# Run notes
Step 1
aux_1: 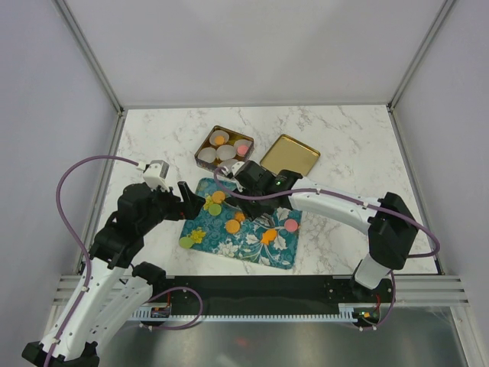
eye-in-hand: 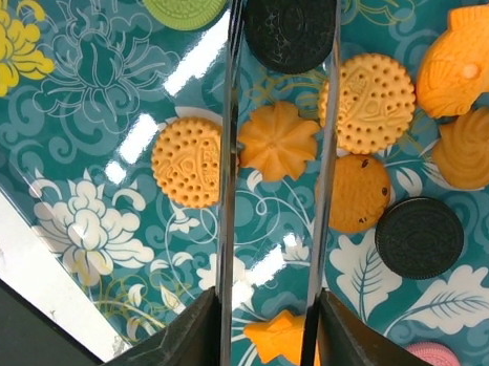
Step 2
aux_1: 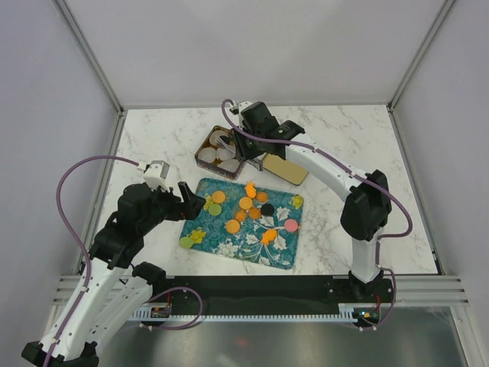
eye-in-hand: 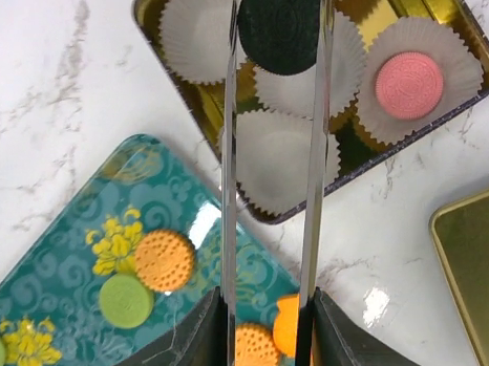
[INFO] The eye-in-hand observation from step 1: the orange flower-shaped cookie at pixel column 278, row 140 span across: 4 cm
